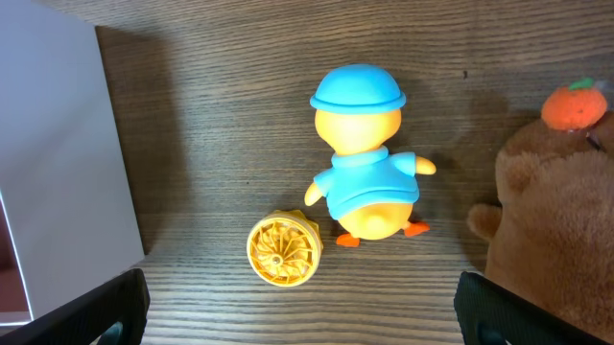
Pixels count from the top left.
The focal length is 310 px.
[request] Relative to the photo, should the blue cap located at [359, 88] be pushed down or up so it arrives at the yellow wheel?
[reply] down
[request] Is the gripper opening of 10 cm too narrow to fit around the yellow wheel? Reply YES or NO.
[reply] NO
